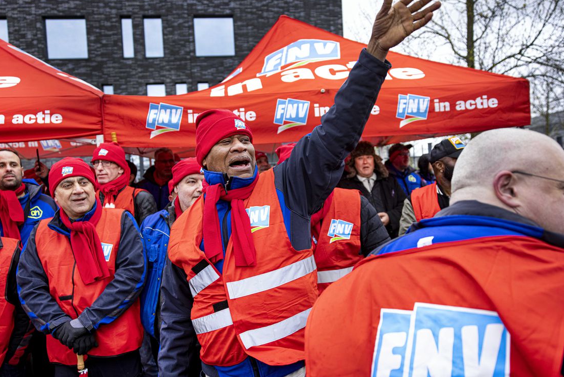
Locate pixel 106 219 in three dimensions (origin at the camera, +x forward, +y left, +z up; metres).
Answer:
(2.99, 1.20, -0.21)

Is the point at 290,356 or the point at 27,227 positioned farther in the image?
the point at 27,227

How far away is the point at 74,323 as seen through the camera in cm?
259

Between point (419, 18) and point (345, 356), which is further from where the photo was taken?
point (419, 18)

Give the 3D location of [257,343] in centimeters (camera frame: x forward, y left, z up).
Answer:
(168, 10, -59)

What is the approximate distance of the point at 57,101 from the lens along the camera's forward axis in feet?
13.1

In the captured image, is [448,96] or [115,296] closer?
[115,296]

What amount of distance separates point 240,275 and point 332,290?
648 millimetres

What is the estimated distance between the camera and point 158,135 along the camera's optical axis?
4.11 metres

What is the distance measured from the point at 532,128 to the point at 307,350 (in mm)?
21030

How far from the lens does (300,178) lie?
1818 millimetres

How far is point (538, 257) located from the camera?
0.91m

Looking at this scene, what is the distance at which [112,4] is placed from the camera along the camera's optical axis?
68.5ft

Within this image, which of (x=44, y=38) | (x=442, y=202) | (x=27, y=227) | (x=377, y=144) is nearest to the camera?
(x=442, y=202)

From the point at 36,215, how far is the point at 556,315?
4191mm

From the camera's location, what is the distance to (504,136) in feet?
3.59

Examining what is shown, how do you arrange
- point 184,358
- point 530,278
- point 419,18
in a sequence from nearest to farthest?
point 530,278
point 419,18
point 184,358

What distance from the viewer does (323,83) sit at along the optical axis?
4.39 m

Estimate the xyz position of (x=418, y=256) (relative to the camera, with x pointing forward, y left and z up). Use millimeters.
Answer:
(1027, -315, -158)

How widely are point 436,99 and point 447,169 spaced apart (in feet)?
5.10

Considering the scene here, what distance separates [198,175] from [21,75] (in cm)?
238

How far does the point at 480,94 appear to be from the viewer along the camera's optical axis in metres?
4.42

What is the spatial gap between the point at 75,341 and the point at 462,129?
3.82 m
